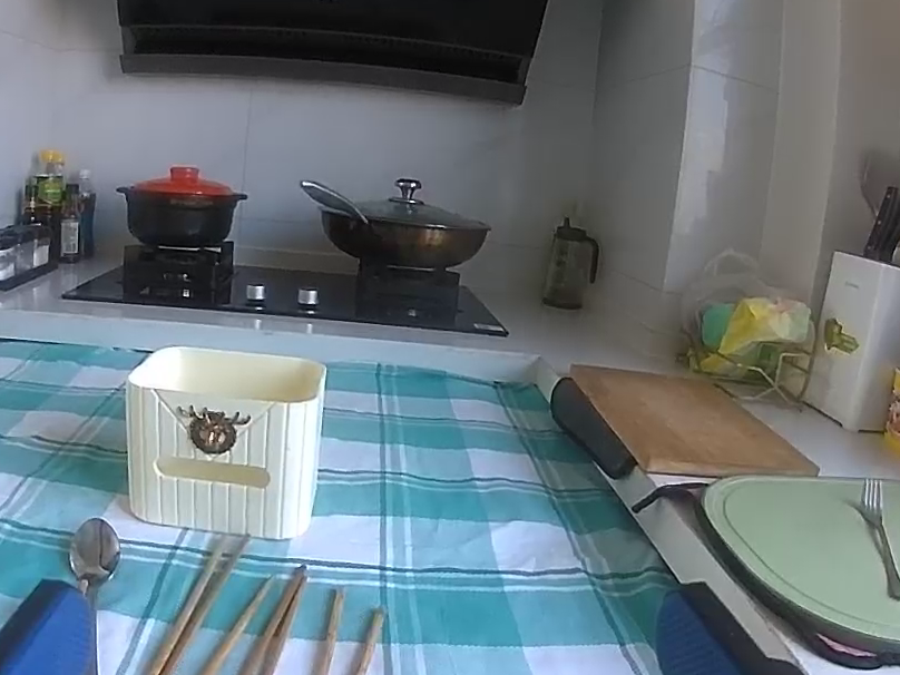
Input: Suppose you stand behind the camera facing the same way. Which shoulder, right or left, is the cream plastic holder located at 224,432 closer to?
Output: left
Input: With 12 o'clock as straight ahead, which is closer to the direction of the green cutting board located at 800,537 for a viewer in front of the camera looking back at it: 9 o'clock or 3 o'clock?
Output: 9 o'clock
